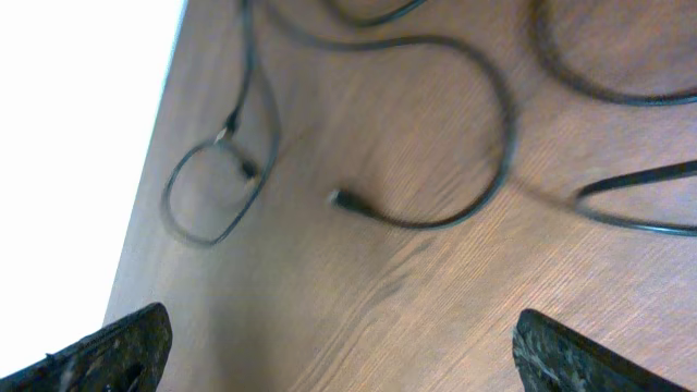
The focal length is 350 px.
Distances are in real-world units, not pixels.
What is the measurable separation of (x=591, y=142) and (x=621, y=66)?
47mm

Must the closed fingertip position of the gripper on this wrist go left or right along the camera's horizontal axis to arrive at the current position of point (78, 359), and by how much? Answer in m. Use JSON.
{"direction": "left", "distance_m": 0.048}

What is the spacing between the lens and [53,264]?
536mm

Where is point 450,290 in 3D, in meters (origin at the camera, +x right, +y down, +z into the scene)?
(0.085, 0.077, 0.285)

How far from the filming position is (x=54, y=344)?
2.084 feet

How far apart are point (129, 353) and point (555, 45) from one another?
0.907 feet

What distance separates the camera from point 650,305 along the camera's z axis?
0.215 meters

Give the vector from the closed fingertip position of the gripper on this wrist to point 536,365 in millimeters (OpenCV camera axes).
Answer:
(46, 6, -10)

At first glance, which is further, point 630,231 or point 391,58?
point 391,58

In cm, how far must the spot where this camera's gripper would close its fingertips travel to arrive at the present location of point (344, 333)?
27.4

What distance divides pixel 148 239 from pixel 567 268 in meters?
0.556

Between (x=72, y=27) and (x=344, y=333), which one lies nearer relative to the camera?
(x=344, y=333)

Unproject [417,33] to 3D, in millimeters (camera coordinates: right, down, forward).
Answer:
(58, -130, 283)

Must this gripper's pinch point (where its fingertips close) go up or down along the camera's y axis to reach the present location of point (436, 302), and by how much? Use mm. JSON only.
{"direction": "down", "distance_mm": 54}

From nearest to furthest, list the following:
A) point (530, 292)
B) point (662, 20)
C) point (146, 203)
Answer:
point (662, 20)
point (530, 292)
point (146, 203)

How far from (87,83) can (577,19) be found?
50.1 cm

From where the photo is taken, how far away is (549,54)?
234 mm

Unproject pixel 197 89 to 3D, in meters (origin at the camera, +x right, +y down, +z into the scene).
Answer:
(-0.189, -0.135, 0.450)

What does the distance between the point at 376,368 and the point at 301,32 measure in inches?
13.13

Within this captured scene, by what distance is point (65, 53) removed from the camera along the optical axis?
390mm

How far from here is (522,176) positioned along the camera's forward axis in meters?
0.249

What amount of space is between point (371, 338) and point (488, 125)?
21.4 centimetres

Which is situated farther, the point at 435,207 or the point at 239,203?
the point at 239,203

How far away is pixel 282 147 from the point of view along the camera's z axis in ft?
1.231

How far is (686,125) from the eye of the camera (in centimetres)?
20.0

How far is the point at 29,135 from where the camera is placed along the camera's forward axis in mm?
413

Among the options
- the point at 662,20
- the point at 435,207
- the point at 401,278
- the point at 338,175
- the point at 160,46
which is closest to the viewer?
the point at 662,20
